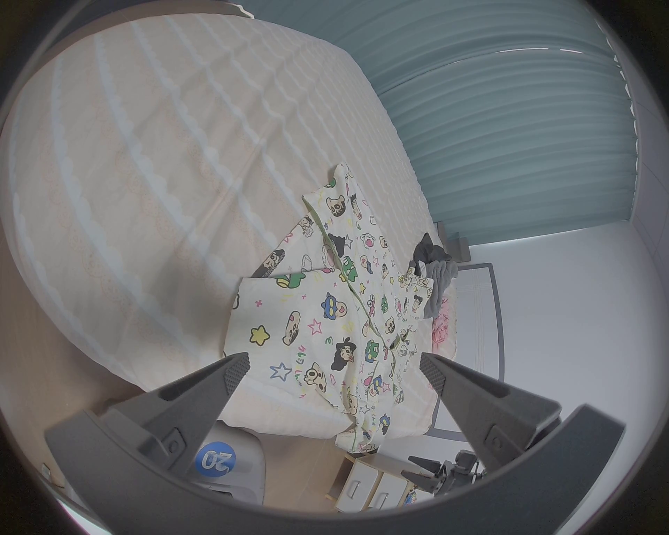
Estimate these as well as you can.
1. Pick the nearer of point (450, 161) and point (220, 239).
That would be point (220, 239).
2. Checking: how far is point (432, 306) from my camera right now? No need to be exact.
I'd estimate 682 mm.
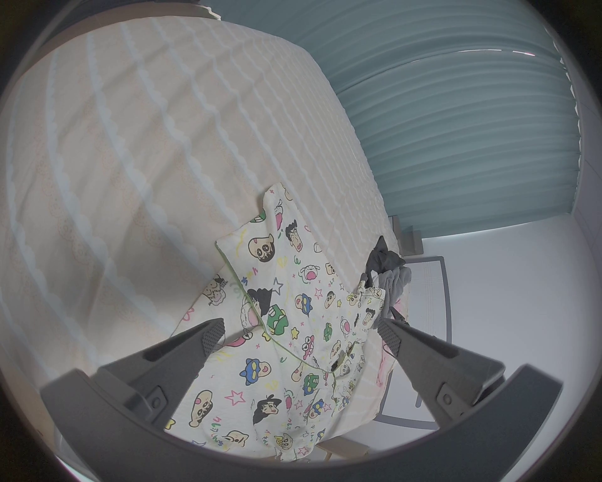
3. Pick the nearer of point (168, 226) and point (368, 206).
That would be point (168, 226).
4. Checking: how far is point (400, 349) from my camera right now? No need to be exact.
I'd estimate 64 mm.
